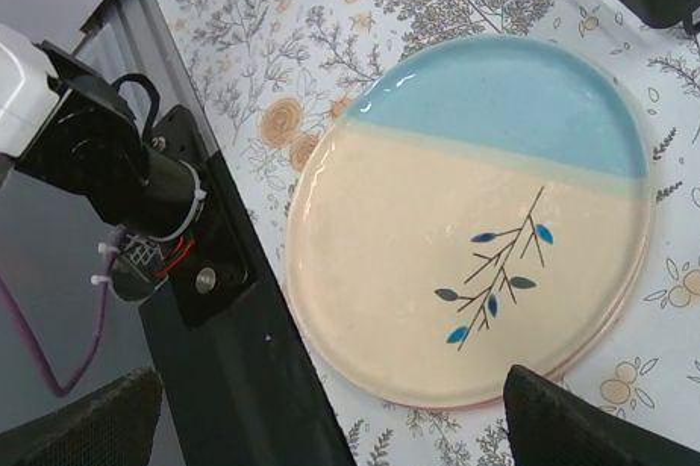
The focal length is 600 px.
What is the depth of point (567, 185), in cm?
29.0
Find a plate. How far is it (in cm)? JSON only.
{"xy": [475, 203], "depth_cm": 31.6}
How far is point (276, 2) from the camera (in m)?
0.476
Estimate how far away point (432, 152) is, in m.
0.339
